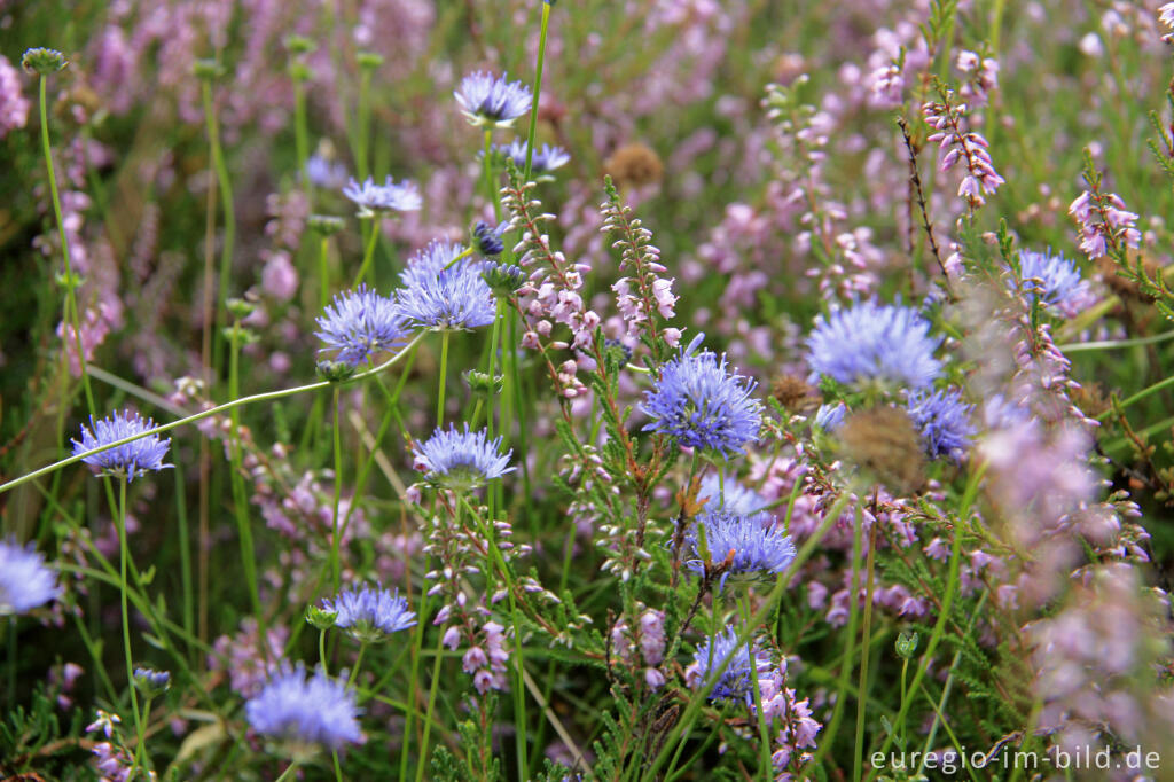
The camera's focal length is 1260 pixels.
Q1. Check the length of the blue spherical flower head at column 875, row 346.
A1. 2 cm

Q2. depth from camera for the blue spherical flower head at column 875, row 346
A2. 23 cm

